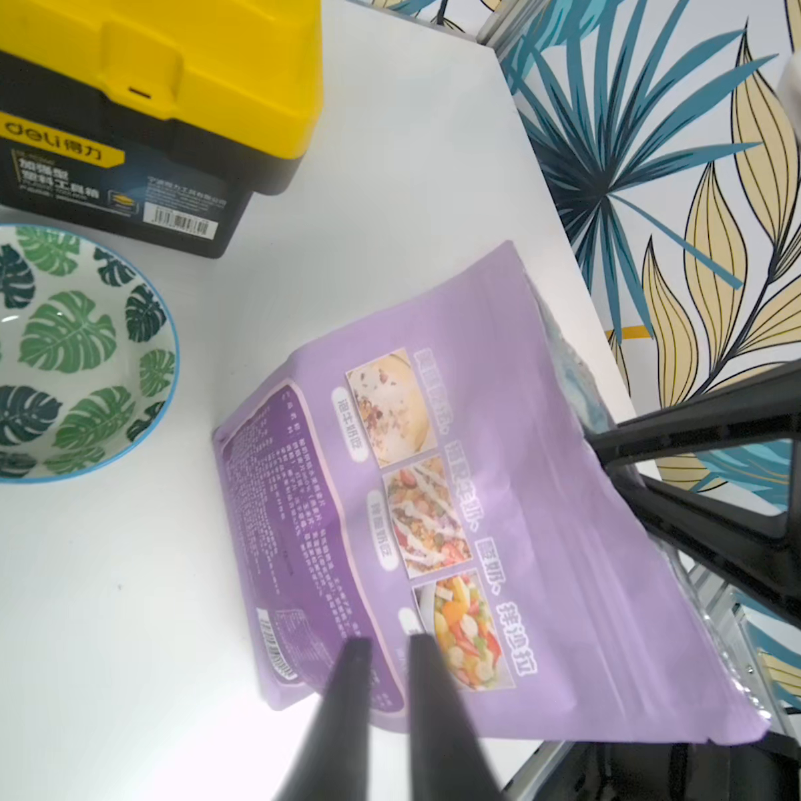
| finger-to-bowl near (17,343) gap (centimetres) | 26.8 |
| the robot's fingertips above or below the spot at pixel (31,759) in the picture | above |
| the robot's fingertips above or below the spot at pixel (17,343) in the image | below |
